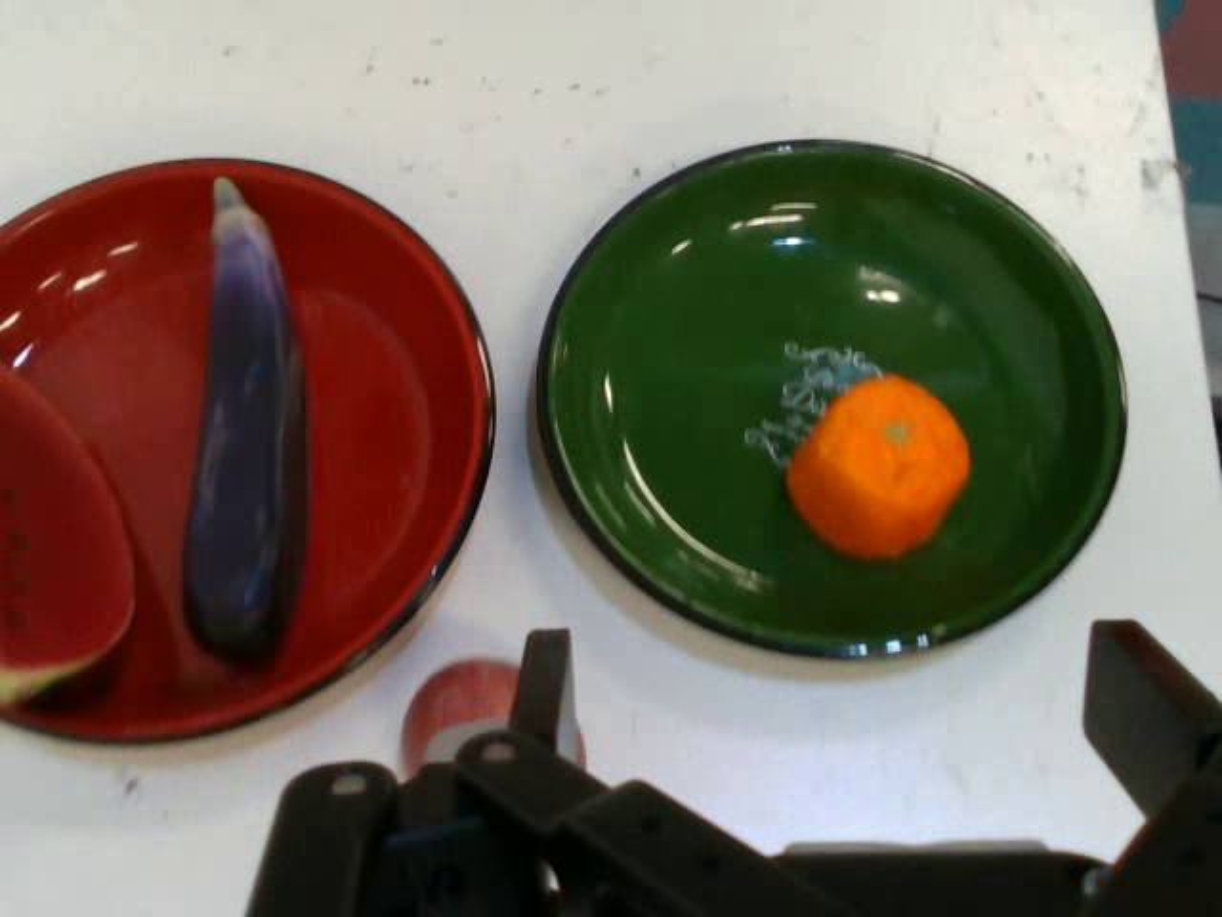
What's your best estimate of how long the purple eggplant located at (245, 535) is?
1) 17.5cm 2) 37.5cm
1
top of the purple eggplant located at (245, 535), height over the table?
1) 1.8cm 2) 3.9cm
2
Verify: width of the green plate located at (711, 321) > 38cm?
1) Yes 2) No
2
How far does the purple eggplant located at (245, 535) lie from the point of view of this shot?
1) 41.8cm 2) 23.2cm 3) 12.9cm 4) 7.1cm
1
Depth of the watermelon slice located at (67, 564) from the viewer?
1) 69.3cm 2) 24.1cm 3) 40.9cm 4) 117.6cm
3
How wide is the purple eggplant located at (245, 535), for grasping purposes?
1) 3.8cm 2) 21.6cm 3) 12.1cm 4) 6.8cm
1
